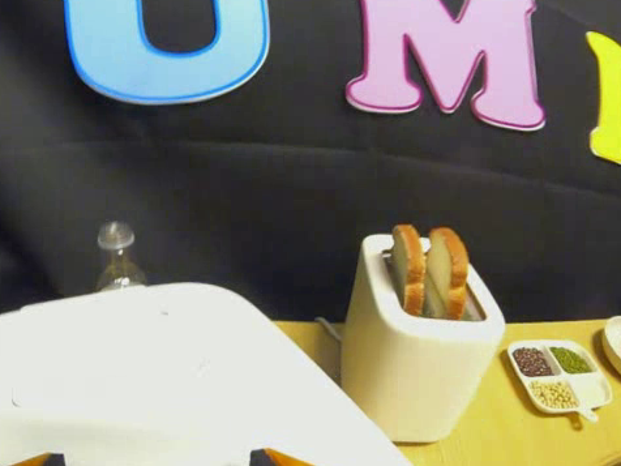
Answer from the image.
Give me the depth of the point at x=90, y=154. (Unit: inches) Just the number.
19.9
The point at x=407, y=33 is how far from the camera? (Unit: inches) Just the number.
21.0
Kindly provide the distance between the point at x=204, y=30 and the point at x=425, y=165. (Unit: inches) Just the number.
14.5
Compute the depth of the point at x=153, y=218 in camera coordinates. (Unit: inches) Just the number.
22.0
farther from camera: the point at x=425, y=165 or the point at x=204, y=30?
point at x=425, y=165
